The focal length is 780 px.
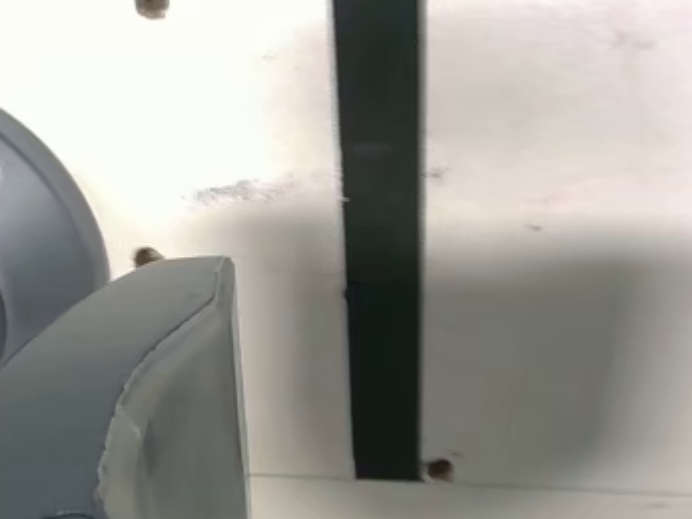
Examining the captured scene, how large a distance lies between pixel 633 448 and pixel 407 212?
0.307 feet

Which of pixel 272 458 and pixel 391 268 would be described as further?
pixel 272 458

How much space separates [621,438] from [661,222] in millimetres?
63

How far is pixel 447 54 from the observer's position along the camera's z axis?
183 millimetres

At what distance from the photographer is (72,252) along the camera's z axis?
0.20 m

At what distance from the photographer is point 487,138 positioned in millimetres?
190

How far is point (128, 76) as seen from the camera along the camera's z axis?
18.7cm

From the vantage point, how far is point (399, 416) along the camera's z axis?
0.735 ft

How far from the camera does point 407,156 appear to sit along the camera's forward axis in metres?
0.19

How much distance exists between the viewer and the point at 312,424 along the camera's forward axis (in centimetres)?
22.7

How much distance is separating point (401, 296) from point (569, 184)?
4.8 cm

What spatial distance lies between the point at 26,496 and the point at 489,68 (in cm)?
14.4

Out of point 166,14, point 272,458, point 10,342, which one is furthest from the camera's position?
point 272,458

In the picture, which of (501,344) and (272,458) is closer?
(501,344)

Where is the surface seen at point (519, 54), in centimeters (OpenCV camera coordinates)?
(3.7, -4.4, 18.2)

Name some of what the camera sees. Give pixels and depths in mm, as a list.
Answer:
- strip (381, 198): 197 mm

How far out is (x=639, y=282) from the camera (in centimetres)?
20.3

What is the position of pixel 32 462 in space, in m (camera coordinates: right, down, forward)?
(-0.032, 0.021, 0.074)
